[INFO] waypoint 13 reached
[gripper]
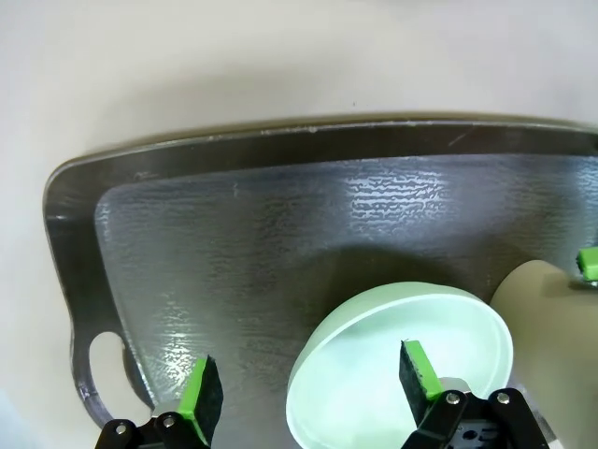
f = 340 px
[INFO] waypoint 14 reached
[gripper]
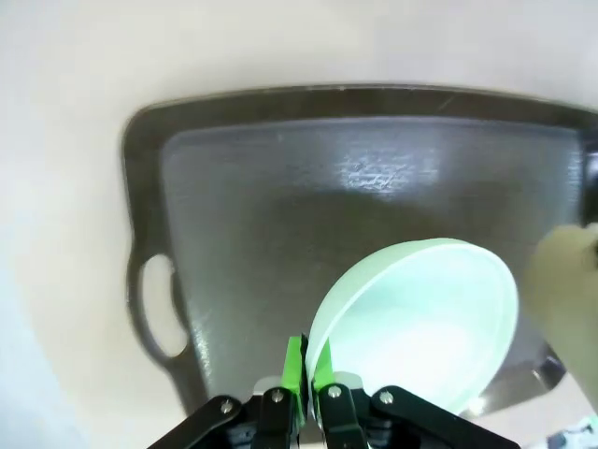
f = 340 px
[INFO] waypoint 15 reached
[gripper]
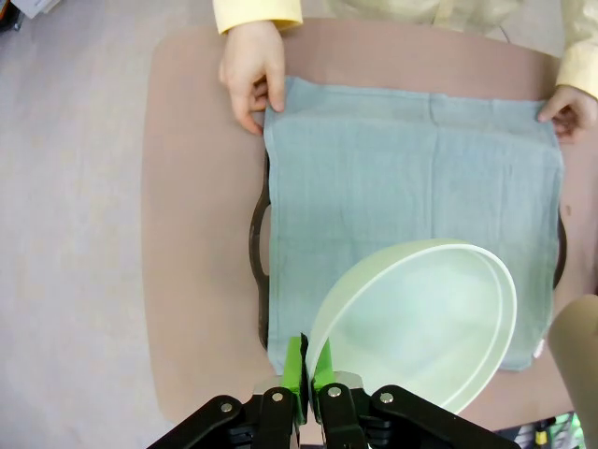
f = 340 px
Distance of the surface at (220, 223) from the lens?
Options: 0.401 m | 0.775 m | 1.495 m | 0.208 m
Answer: 0.401 m
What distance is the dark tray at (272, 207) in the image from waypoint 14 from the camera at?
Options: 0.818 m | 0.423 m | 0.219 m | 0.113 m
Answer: 0.219 m
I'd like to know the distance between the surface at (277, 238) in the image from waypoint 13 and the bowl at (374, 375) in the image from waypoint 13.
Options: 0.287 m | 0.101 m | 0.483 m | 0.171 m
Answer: 0.101 m
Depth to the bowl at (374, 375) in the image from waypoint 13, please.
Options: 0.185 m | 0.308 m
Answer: 0.185 m
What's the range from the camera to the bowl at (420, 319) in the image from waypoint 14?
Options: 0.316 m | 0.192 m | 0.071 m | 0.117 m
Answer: 0.192 m
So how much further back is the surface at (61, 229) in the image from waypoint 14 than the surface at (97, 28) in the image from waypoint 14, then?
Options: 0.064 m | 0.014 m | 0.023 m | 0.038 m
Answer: 0.038 m
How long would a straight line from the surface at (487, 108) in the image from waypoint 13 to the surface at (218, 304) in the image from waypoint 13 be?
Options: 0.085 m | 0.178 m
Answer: 0.178 m
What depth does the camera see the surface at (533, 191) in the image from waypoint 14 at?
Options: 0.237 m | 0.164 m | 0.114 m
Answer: 0.237 m
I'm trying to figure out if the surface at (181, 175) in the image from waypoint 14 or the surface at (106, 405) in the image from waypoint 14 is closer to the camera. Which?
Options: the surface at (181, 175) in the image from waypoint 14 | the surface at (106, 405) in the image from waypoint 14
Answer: the surface at (181, 175) in the image from waypoint 14
